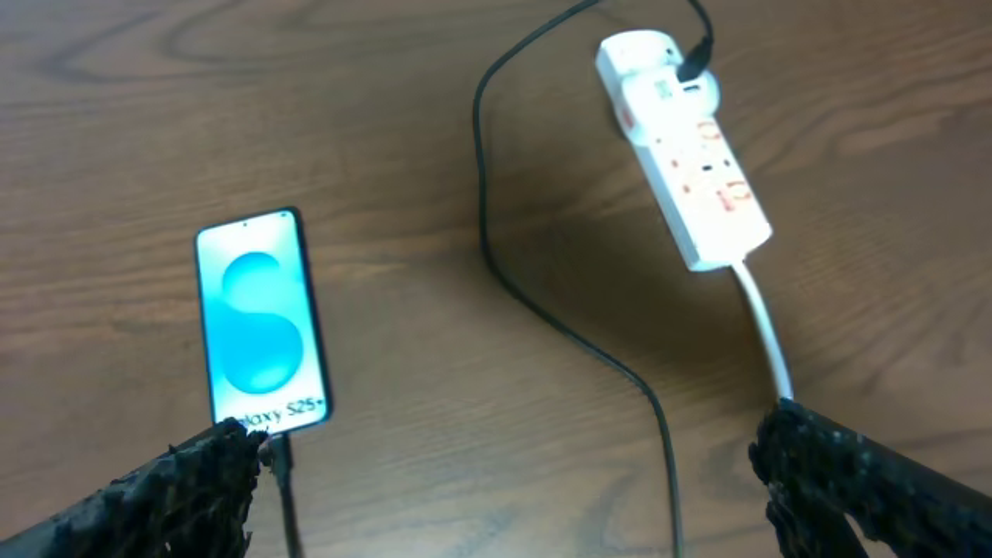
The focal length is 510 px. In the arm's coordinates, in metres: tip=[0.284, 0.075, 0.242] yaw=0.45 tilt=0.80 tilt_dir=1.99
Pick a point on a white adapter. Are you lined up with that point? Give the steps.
White adapter: at (715, 216)
Spot straight below the gripper: (481, 467)
Error right in the image: about 0.167 m
Error up in the image: about 0.170 m
Image right, in the arm's axes = (cos(yaw), sin(yaw)) = (cos(0.45), sin(0.45)) = (0.900, 0.435)
Image up, in the arm's axes = (-sin(yaw), cos(yaw)) = (-0.435, 0.900)
Move = error right * image right + error up * image up = 0.167 * (0.900, 0.435) + 0.170 * (-0.435, 0.900) = (0.076, 0.226) m
Goal = tip + move = (0.284, 0.075) + (0.076, 0.226) = (0.360, 0.301) m
Distance to move = sqrt(0.076^2 + 0.226^2) = 0.238 m
Lined up (within 0.02 m)? 0.238 >= 0.02, so no
